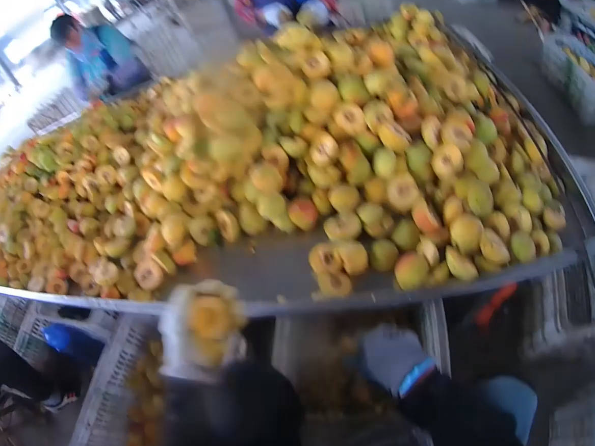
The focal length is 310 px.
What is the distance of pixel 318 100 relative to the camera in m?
0.600

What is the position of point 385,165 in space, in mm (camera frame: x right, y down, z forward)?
(167, -103, 562)

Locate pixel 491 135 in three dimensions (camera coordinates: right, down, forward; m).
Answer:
(0.417, -0.165, 0.541)

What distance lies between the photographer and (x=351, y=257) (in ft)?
1.752

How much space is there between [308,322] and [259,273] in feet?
0.962

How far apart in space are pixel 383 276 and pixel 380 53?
46.1cm

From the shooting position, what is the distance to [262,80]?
60.5cm

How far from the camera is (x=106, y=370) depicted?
0.657 metres

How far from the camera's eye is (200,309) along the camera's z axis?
0.394m

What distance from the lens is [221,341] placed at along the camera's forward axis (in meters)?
0.406

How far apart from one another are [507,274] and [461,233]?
0.389 ft

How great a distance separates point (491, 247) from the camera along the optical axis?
0.440 metres

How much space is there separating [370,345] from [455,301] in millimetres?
452

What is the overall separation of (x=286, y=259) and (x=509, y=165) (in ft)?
1.711

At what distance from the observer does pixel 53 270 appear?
646 millimetres

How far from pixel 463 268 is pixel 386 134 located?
273mm

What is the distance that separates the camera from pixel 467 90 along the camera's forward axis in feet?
2.119

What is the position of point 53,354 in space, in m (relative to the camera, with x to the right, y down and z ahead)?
(-0.868, 0.526, 0.825)
